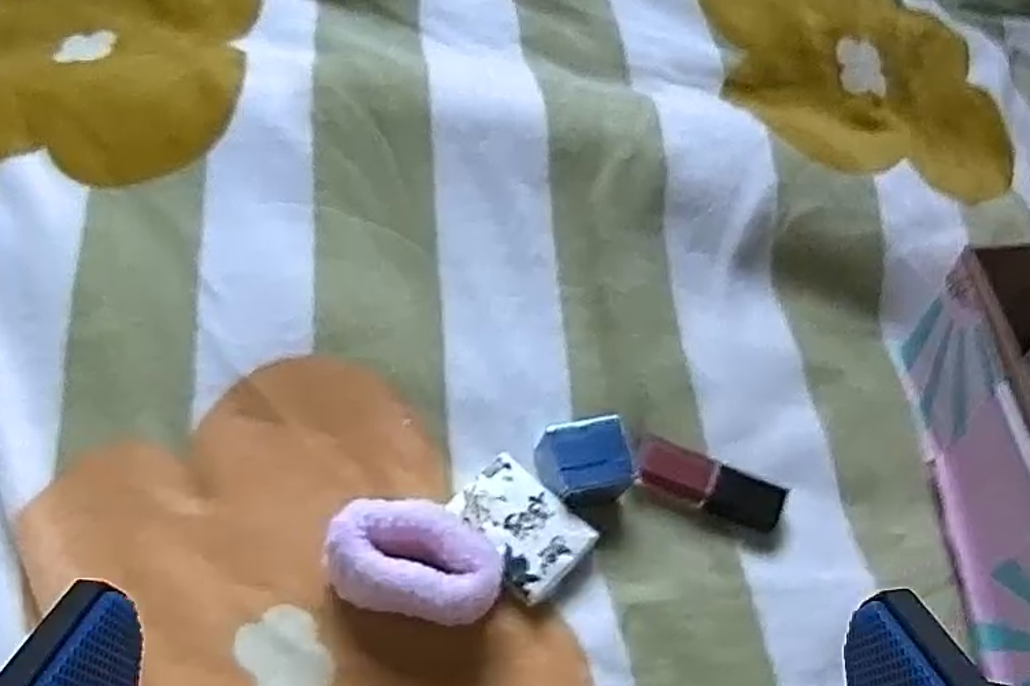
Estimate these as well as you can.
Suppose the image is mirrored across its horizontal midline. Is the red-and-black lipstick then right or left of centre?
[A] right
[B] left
[A]
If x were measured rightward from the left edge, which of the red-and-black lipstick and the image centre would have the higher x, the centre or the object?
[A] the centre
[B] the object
[B]
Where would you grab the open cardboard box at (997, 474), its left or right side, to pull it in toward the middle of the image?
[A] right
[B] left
[B]
